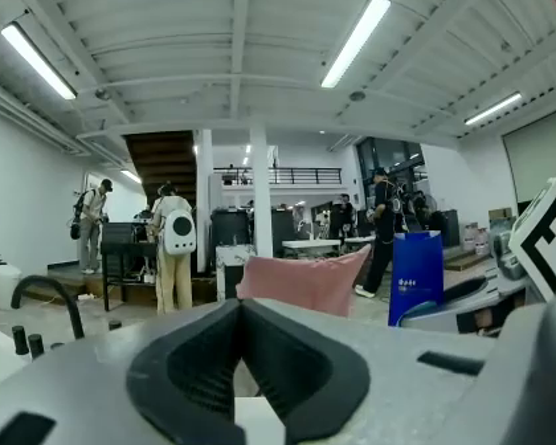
### Okay, the blue sign at (415, 276) versus the point at (66, 254): which one's closer to the camera?
[A] the blue sign at (415, 276) [B] the point at (66, 254)
[A] the blue sign at (415, 276)

### What distance is the point at (53, 168) from the camera at?
[A] 3.5 m [B] 2.0 m
[B] 2.0 m

### Tell me if the point at (77, 171) is farther away than the point at (184, 240).
[A] No [B] Yes
[B] Yes

### Depth reading at the point at (109, 266)?
[A] 4.4 m [B] 1.0 m [C] 2.1 m [D] 0.5 m
[C] 2.1 m

### Depth reading at the point at (273, 247)?
[A] 1.6 m [B] 3.0 m
[B] 3.0 m

### Does the point at (81, 40) lie beyond 0.7 m of the camera?
[A] No [B] Yes
[B] Yes

